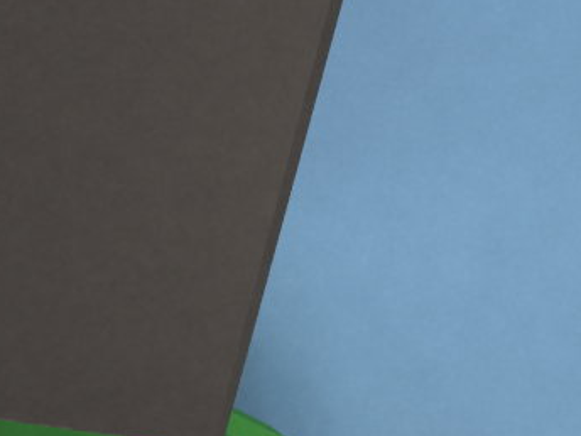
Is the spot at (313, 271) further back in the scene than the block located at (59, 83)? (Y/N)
Y
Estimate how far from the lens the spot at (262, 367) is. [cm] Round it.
14 cm
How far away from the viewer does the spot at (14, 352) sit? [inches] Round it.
3 in
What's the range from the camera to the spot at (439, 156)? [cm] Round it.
13 cm
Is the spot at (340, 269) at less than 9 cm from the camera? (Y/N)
N
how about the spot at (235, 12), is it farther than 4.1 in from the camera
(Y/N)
N
